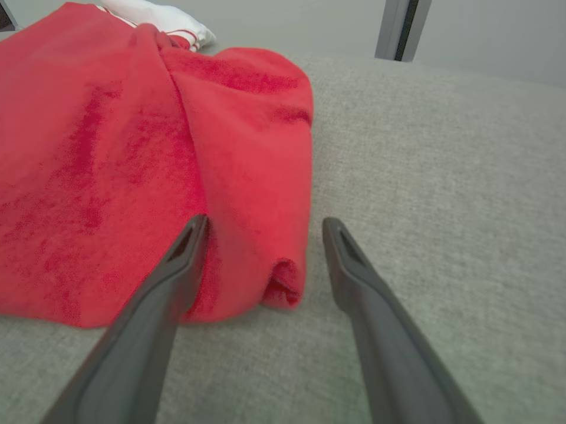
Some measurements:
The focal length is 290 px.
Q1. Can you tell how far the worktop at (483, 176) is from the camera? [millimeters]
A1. 141 millimetres

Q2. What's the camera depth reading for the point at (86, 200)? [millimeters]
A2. 109 millimetres

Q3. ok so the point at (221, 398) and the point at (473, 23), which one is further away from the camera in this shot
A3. the point at (473, 23)

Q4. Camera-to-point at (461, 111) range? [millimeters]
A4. 181 millimetres

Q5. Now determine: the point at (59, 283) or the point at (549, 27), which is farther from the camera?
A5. the point at (549, 27)

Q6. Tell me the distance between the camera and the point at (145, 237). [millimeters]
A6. 108 millimetres

